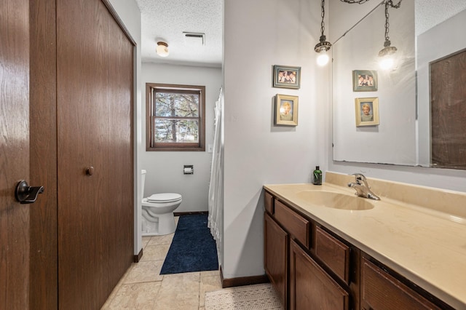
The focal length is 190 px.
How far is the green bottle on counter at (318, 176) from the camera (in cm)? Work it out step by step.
Edges: (317, 165), (317, 185)
Actual size ~ 16.3 cm
Size in pixels = 185 - 165 = 20 px
Depth = focal length * actual size / size in pixels = 190 * 16.3 / 20 = 154.8 cm
